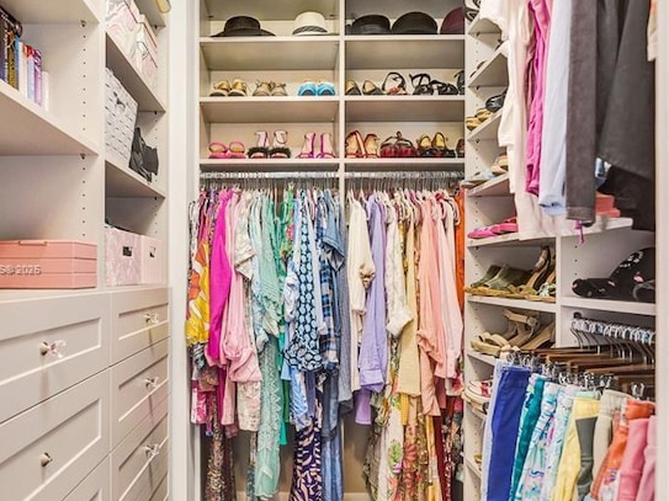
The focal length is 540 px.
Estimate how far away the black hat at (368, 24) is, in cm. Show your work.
Edges: (346, 25), (390, 24)
Actual size ≈ 19.6 cm
Apparent size = √((390 − 346)² + (25 − 24)²) = 44 px
Distance from the camera = focal length × actual size ÷ apparent size = 540 × 19.6 ÷ 44 = 240.5 cm
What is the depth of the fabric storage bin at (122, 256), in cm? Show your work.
Edges: (117, 228), (117, 287)
Actual size ≈ 17.7 cm
Apparent size = 287 − 228 = 59 px
Distance from the camera = focal length × actual size ÷ apparent size = 540 × 17.7 ÷ 59 = 162.0 cm
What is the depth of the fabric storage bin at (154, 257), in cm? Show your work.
Edges: (153, 237), (152, 285)
Actual size ≈ 17.4 cm
Apparent size = √((153 − 152)² + (285 − 237)²) = 48 px
Distance from the camera = focal length × actual size ÷ apparent size = 540 × 17.4 ÷ 48 = 195.8 cm
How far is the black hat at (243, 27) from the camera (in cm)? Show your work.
Edges: (212, 36), (273, 36)
Actual size ≈ 27.2 cm
Apparent size = 273 − 212 = 61 px
Distance from the camera = focal length × actual size ÷ apparent size = 540 × 27.2 ÷ 61 = 240.8 cm
